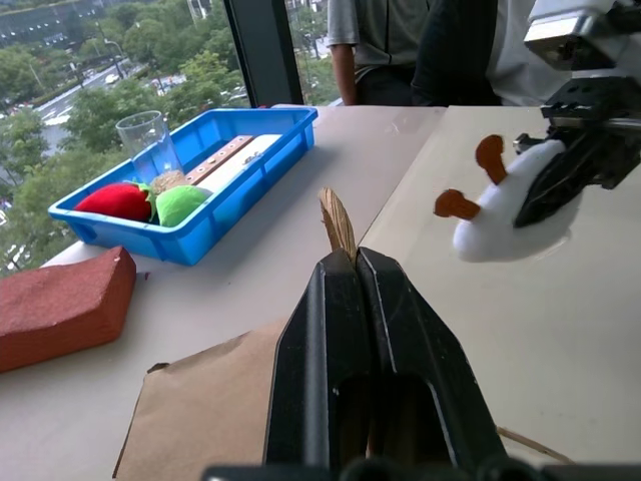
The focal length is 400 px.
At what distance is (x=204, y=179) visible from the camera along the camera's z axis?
0.538m

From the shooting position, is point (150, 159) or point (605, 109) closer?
point (605, 109)

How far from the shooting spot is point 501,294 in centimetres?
32.6

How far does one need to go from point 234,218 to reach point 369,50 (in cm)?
91.3

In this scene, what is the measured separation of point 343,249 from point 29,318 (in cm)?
37.8

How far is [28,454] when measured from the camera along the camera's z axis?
29.9cm

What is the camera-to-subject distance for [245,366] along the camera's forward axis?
313mm

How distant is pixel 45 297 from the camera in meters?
0.382

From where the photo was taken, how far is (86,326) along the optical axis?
0.356m

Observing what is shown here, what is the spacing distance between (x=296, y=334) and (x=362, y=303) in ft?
0.043

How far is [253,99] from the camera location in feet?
4.362

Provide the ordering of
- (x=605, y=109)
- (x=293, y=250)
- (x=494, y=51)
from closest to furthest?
(x=605, y=109) < (x=293, y=250) < (x=494, y=51)

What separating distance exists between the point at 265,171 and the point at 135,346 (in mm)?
271

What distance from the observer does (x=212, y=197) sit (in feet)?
1.455

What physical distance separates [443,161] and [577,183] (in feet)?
1.022

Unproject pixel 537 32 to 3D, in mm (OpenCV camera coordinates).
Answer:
(128, -121, 225)

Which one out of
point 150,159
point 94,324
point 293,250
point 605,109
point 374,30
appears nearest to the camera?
point 605,109

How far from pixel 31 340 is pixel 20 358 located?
0.081 ft

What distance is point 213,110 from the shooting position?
27.76 inches

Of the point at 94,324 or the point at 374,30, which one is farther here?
the point at 374,30

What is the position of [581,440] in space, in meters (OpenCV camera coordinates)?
(0.158, 0.118, 0.231)

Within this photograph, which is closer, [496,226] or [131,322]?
[496,226]

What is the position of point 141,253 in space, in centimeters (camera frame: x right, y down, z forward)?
(-20.5, 1.3, 46.5)
